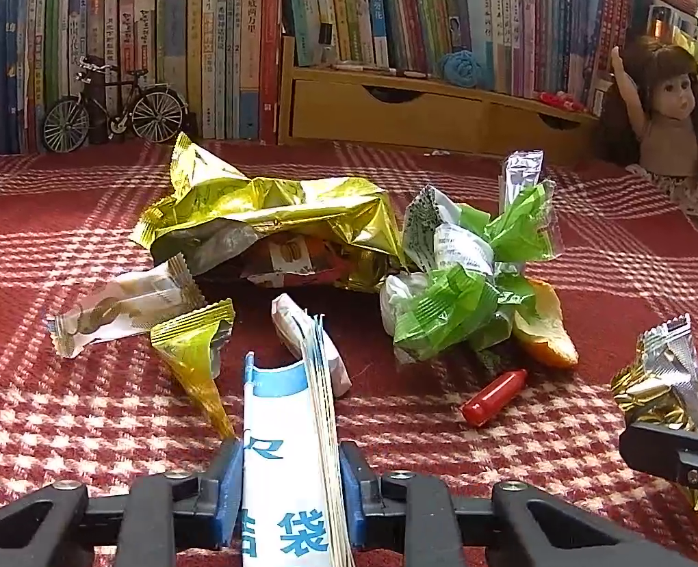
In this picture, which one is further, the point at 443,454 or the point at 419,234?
the point at 419,234

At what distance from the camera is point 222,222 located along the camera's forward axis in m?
0.24

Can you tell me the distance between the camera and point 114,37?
0.49 m

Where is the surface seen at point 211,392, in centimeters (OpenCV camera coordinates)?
(-5.1, 4.1, 18.3)

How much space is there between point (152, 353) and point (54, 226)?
0.17 m

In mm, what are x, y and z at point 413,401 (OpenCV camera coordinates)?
(28, 50, 214)

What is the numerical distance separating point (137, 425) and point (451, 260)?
5.91 inches

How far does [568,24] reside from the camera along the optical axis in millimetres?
601

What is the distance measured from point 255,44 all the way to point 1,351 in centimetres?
46.3

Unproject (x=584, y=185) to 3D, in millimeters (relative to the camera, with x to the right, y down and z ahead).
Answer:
(276, -118, 545)

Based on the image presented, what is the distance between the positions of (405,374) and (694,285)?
322mm

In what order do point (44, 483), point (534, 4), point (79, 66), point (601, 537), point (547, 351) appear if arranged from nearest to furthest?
1. point (601, 537)
2. point (44, 483)
3. point (547, 351)
4. point (79, 66)
5. point (534, 4)

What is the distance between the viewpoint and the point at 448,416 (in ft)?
0.68

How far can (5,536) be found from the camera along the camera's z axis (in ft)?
0.22

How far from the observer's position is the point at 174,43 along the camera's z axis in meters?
0.53

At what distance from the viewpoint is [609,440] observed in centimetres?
20.3

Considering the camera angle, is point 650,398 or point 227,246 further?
point 227,246

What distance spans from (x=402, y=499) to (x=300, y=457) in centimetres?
4.5

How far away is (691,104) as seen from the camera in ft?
1.71

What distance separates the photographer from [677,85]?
19.98 inches

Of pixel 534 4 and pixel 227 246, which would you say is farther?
pixel 534 4

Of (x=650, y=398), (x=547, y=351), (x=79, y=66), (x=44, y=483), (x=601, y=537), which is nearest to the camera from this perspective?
(x=601, y=537)

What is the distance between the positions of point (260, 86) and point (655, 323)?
0.47 metres
